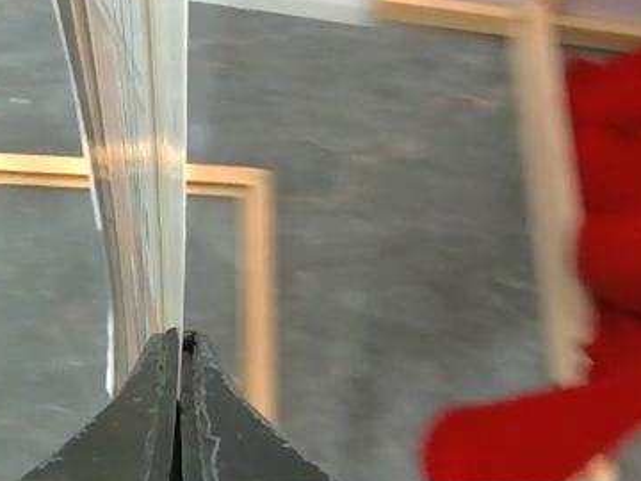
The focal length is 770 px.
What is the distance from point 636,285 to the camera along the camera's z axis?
19.11 inches

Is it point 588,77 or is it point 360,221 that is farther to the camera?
point 588,77

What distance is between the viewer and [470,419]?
42.1cm

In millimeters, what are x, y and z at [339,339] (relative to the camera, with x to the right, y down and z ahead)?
(12, 74, 585)

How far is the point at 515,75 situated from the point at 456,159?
0.351 ft

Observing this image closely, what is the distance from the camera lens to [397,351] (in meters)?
0.59

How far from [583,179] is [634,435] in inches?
13.44

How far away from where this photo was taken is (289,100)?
654mm

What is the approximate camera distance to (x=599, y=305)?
0.58 metres

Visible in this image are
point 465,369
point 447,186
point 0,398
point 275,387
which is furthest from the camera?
point 447,186

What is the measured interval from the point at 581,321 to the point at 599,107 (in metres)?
0.18

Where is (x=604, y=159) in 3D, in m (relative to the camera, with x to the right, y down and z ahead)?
(0.212, -0.061, 0.635)

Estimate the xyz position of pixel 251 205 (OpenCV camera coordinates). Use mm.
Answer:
(-55, -27, 600)

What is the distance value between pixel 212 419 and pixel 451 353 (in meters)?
0.52

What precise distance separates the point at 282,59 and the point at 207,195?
14.8 cm

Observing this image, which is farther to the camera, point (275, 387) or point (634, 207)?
point (275, 387)

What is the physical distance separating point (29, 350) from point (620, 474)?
0.46m

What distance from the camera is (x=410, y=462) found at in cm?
56.3

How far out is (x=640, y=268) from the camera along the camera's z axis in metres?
0.48

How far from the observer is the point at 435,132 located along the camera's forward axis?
0.68 meters

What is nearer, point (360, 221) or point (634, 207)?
point (634, 207)

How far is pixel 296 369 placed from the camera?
56.6 centimetres

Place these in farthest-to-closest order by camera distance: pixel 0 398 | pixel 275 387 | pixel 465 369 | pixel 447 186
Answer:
1. pixel 447 186
2. pixel 465 369
3. pixel 275 387
4. pixel 0 398
